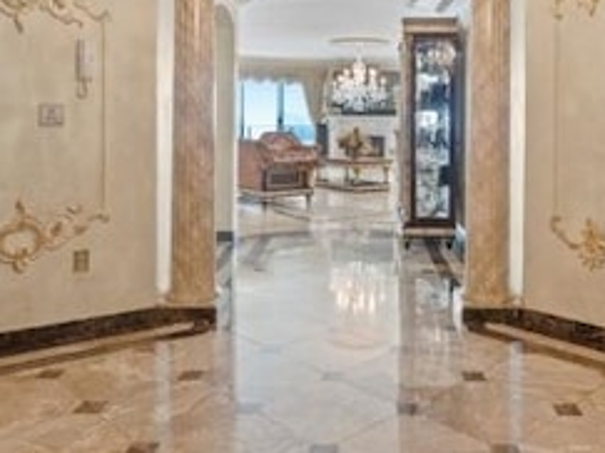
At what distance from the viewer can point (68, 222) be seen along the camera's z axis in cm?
455

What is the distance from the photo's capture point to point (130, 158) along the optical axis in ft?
15.4

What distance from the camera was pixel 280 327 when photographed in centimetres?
488

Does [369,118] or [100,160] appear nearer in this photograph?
[100,160]

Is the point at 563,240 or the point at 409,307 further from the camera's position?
the point at 409,307

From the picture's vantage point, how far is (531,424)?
3.33m

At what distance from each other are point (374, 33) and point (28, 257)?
25.5ft

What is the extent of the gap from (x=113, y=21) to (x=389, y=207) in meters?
6.64

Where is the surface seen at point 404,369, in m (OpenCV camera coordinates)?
(0.60, 0.78, 4.06)

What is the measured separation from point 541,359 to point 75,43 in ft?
11.4

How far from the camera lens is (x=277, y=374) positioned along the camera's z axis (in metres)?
4.02

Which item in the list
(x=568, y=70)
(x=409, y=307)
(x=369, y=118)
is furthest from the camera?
(x=369, y=118)

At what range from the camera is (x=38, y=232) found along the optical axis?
4454mm

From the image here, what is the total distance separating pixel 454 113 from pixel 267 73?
1041cm

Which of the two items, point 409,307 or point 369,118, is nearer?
point 409,307

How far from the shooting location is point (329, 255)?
7198 mm

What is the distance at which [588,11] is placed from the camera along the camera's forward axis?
4101mm

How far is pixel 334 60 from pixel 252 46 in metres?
3.27

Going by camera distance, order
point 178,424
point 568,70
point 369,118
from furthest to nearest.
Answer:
point 369,118 → point 568,70 → point 178,424

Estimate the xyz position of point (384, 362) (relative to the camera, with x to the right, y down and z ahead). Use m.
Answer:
(0.50, 0.76, 4.19)

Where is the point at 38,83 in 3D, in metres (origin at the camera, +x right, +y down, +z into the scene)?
(-1.62, -0.91, 4.30)

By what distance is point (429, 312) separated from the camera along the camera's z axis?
5192 mm

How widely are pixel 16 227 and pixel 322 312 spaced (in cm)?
215
